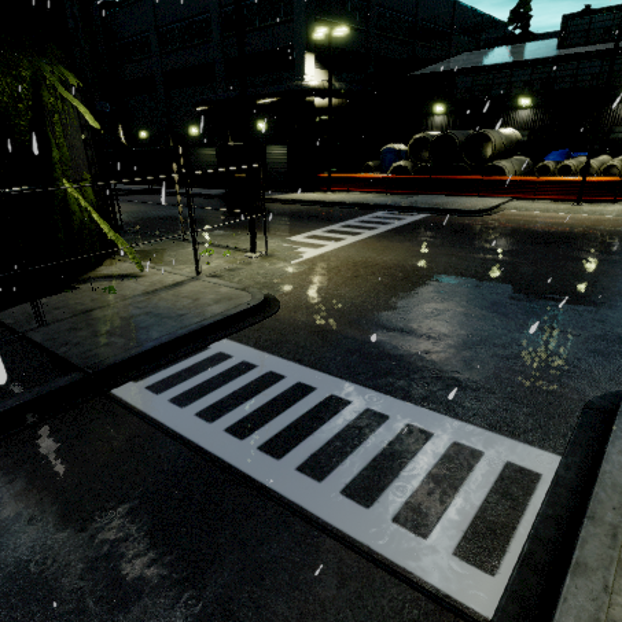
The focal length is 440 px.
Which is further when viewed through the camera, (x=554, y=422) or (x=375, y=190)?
(x=375, y=190)

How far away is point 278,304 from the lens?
37.8 feet

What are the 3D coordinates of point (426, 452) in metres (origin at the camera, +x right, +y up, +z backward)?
(1.57, -1.97, -6.07)

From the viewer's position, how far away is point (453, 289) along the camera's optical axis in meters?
12.7

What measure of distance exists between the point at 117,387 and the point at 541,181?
2552 centimetres

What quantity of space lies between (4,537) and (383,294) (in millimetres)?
9972

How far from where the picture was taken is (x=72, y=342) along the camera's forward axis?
8901 mm

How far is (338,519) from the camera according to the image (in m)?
4.92

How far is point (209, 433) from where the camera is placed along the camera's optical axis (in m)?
6.42

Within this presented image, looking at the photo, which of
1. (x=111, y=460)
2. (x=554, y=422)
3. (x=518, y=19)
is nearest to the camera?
(x=111, y=460)

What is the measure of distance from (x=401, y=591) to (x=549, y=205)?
25.3 meters

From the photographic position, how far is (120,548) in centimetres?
445

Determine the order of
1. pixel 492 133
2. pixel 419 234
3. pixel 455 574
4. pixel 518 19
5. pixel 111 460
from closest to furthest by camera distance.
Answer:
pixel 455 574, pixel 111 460, pixel 419 234, pixel 492 133, pixel 518 19

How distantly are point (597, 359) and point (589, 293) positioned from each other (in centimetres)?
417

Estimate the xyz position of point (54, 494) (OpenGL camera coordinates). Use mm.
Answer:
(-3292, -2360, -5165)

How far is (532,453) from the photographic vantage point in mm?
6078

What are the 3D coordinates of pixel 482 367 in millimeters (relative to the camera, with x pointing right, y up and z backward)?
(3133, -1082, -8387)

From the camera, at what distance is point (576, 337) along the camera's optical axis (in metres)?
9.61

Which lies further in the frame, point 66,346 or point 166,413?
point 66,346

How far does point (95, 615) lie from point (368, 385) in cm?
527

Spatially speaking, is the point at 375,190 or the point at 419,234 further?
the point at 375,190

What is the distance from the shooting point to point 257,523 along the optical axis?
4829mm

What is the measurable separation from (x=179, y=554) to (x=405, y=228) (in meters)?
18.5
